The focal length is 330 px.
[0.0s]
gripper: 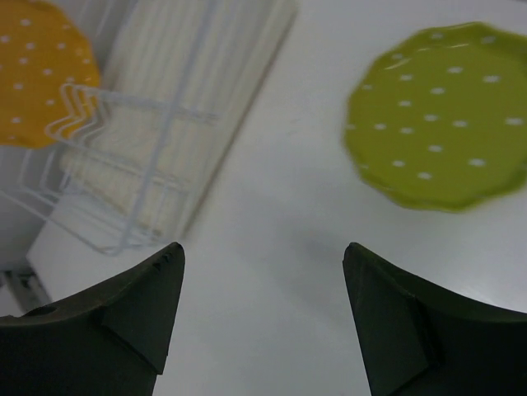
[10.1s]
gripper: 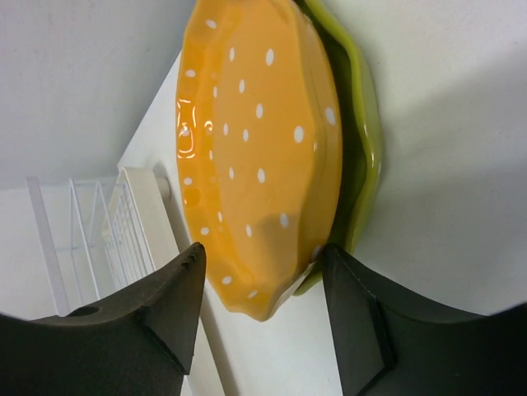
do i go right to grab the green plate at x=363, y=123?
yes
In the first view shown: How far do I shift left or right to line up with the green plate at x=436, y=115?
Roughly 7.0 inches to the right for the green plate at x=436, y=115.
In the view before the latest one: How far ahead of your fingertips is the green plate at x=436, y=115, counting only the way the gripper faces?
Roughly 7.9 inches.
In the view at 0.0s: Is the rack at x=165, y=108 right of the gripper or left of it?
Left for the rack at x=165, y=108.
